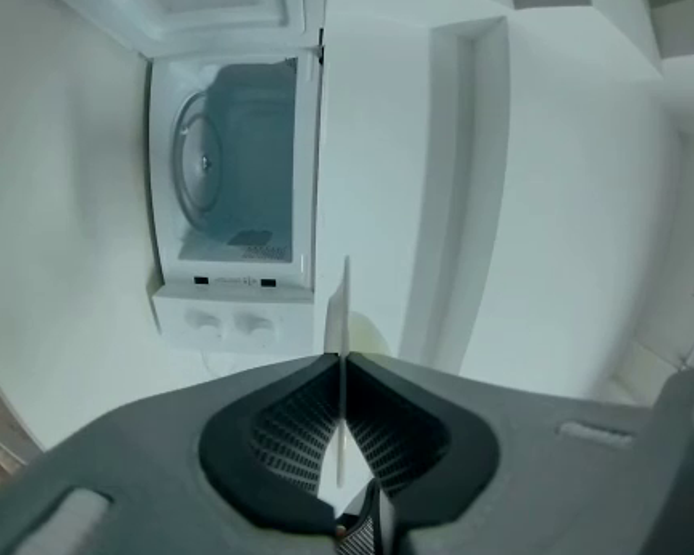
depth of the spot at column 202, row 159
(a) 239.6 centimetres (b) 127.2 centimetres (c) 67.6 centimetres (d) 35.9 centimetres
(d) 35.9 centimetres
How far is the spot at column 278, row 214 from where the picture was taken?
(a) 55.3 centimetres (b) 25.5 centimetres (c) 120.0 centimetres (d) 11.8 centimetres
(a) 55.3 centimetres
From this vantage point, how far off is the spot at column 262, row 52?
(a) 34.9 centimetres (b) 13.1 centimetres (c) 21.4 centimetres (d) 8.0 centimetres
(c) 21.4 centimetres
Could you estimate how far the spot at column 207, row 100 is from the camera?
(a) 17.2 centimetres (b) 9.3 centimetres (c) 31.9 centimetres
(c) 31.9 centimetres
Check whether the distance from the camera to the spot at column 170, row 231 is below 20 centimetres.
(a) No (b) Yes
(a) No
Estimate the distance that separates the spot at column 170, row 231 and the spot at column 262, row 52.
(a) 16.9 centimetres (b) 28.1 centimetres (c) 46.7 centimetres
(b) 28.1 centimetres
